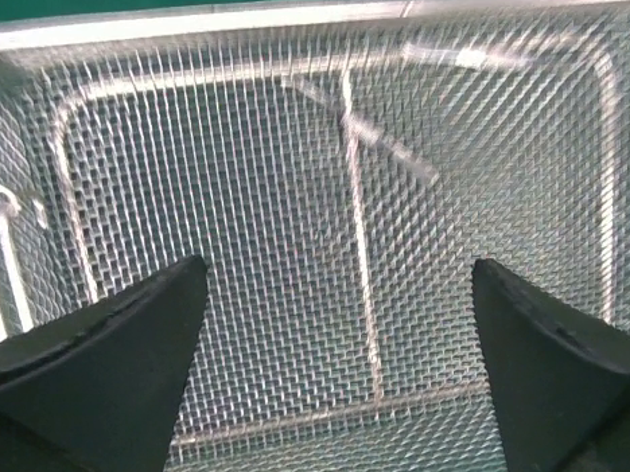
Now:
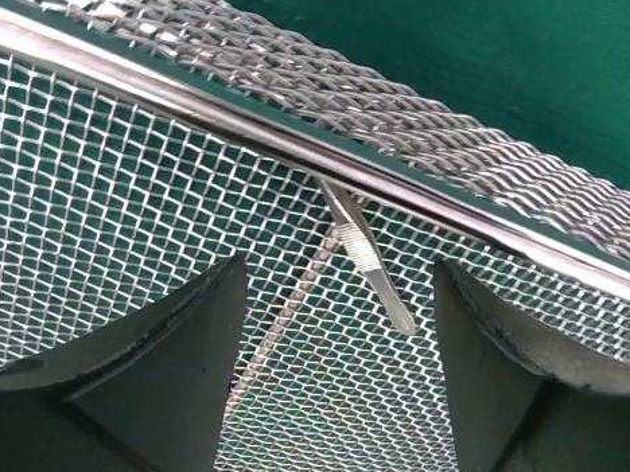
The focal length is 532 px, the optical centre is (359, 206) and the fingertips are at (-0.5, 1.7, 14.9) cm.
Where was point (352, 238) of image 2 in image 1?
[353, 124]
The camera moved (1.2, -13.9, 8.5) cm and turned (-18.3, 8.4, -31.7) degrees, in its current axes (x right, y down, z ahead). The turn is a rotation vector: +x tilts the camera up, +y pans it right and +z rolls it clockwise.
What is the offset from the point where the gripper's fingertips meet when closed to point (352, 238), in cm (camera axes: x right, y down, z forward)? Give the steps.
Same point in image 1: (353, 124)
Lens distortion: small
With the camera's turn undone = (353, 124) rotated by (18.3, -8.4, 31.7) degrees = (372, -70)
Parallax in y = -70 - 238 = -308 px
Pixels from centre = -70 - 206 = -276 px
Depth = (focal length * move down - pixels from centre * move ahead) / parallax = (532 * (-13.9) - (-276) * 8.5) / (-308) = (-7394.8 - (-2346)) / (-308) = -5048.8 / (-308) = 16.4 cm
Right of the camera = (x - centre x) * depth / focal length = (352 - 359) * 16.4 / 532 = -0.2 cm
Down from the camera = (y - centre y) * depth / focal length = (238 - 206) * 16.4 / 532 = 1.0 cm
From the fingertips = (right, down, depth) - fingertips = (-0.2, 1.0, 16.4) - (-0.5, 1.7, 14.9) = (0.3, -0.7, 1.5) cm
Between the fingers? maybe
